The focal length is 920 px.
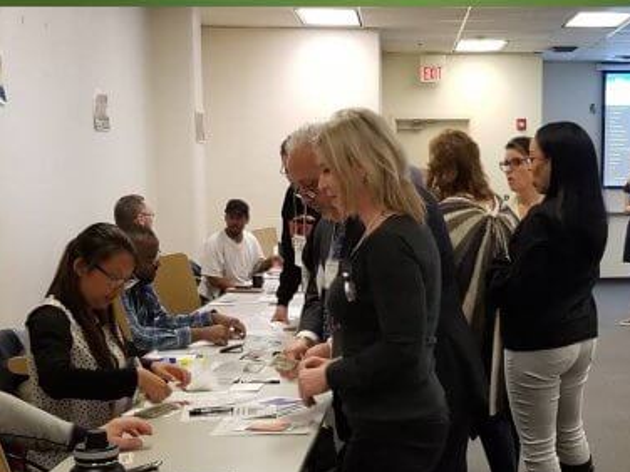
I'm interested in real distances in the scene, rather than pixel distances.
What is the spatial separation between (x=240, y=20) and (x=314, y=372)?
7273 mm

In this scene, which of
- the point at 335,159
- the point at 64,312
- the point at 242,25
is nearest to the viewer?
the point at 335,159

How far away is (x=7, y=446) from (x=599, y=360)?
5.63 metres

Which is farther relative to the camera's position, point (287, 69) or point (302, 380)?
point (287, 69)

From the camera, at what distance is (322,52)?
923cm

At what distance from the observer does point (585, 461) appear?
337 centimetres

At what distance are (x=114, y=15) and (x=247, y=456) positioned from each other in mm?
5128

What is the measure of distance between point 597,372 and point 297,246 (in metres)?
3.24

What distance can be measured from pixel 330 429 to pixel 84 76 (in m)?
3.35

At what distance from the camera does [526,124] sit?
10.7m

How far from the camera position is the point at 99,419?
9.44 ft

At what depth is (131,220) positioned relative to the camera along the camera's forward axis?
485 cm

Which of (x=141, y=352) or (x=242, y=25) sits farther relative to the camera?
(x=242, y=25)

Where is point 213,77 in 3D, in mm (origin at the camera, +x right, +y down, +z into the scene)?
(-1001, -1574, 9292)

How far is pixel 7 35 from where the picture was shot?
4882 mm

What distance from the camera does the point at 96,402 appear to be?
2.88 m

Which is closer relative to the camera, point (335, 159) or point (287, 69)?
point (335, 159)

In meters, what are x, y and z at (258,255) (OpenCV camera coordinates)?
(-0.40, 0.14, 6.68)

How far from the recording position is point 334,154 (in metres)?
2.02

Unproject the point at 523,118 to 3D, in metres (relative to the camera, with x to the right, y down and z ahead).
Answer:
(2.45, -1.39, 10.69)

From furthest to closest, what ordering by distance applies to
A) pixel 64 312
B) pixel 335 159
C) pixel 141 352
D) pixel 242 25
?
pixel 242 25 → pixel 141 352 → pixel 64 312 → pixel 335 159

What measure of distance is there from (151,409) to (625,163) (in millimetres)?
10168

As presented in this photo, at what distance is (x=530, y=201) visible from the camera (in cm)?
407
